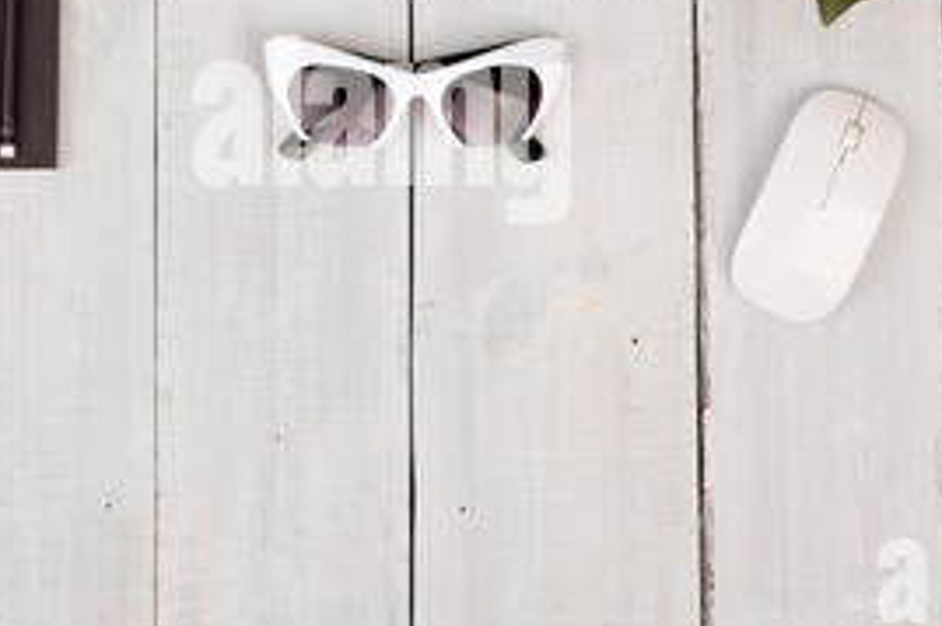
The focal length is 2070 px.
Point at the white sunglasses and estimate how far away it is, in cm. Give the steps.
Pixel: (390, 89)
Endpoints: (274, 92), (558, 89)
Apparent size = √((558 - 274)² + (92 - 89)²) = 284 px
Actual size ≈ 13.4 cm
Depth = focal length · actual size / apparent size = 2070 · 13.4 / 284 = 97.7 cm
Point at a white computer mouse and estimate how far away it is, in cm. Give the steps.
Pixel: (821, 208)
Endpoints: (772, 313), (870, 99)
Apparent size = √((870 - 772)² + (313 - 99)²) = 235 px
Actual size ≈ 11.0 cm
Depth = focal length · actual size / apparent size = 2070 · 11.0 / 235 = 96.9 cm
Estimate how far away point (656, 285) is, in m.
0.99
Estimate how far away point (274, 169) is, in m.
0.99
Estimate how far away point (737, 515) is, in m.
0.99
